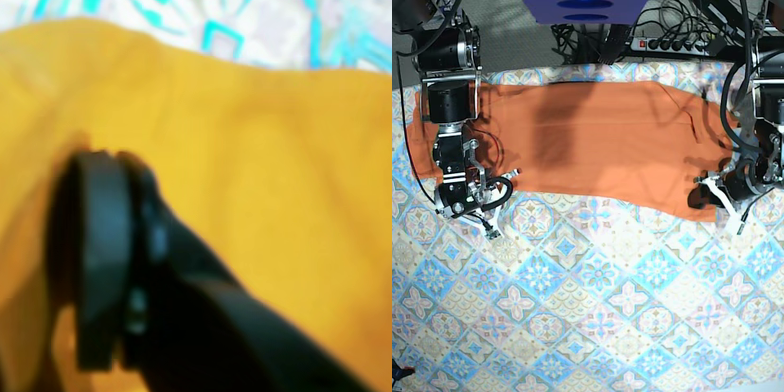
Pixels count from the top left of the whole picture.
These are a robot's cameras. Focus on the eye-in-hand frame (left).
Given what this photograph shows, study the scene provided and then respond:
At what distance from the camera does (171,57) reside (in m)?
0.158

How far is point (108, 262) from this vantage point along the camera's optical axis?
0.297 feet

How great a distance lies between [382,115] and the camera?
21.3cm

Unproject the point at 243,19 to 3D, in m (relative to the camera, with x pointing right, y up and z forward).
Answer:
(0.014, 0.060, 0.188)

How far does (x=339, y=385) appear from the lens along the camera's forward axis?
69 mm

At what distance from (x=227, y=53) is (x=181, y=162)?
49 millimetres

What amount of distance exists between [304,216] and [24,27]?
105mm

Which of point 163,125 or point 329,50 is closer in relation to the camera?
point 163,125

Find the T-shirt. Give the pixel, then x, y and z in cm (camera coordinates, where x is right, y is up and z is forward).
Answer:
[344, 186], at (4.8, 0.3, 19.4)

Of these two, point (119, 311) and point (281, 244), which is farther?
point (281, 244)

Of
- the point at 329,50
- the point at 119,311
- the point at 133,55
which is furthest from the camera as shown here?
the point at 329,50

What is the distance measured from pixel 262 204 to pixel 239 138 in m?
0.022

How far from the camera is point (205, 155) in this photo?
15.8 cm

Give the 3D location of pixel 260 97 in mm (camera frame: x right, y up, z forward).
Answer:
(19, 31, 177)

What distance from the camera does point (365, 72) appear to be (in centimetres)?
21.6

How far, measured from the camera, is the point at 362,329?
7.45 inches

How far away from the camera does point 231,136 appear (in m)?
0.166

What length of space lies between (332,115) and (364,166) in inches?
0.86
